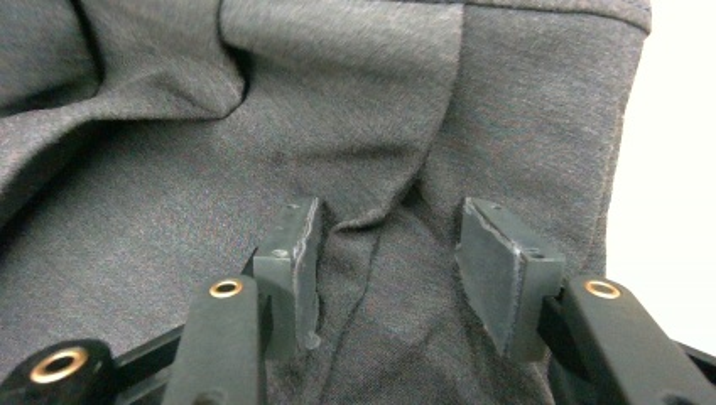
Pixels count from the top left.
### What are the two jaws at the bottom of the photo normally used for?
Gripping and holding objects

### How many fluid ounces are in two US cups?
16 fluid ounces

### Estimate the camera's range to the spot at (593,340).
2.2 in

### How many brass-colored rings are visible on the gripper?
Three

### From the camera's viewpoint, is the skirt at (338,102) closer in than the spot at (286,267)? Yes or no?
no

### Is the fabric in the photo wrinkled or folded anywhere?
Yes, the fabric has several folds and creases.

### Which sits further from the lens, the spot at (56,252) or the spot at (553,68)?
the spot at (56,252)

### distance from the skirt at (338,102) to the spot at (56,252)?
4.2 in

